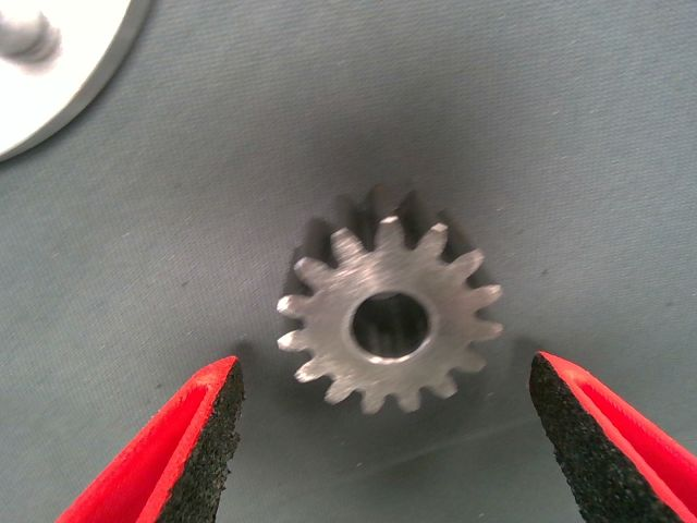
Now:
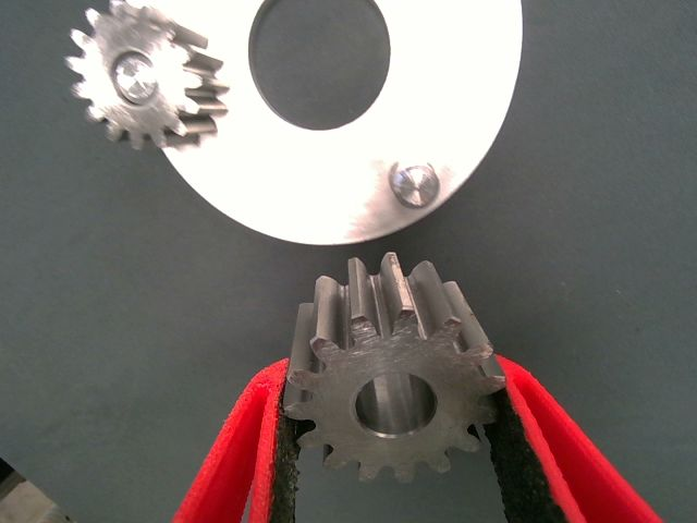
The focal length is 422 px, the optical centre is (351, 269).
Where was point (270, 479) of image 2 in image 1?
on the gripper
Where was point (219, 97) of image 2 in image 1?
out of view
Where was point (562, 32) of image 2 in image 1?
out of view
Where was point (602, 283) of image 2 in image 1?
[458, 197]
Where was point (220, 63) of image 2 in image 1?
out of view
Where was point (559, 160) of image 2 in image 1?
out of view
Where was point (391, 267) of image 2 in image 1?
on the gripper
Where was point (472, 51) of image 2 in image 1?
out of view
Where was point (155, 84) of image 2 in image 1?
out of view
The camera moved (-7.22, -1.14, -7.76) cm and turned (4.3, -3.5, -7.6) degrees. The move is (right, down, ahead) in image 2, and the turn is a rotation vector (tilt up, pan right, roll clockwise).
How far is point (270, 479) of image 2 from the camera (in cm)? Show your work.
Same point in image 1: it moves with the camera, so can't triangulate
Depth ≈ 6.4 cm
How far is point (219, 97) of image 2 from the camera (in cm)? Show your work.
Same point in image 1: out of view, so can't triangulate
Depth ≈ 14.8 cm
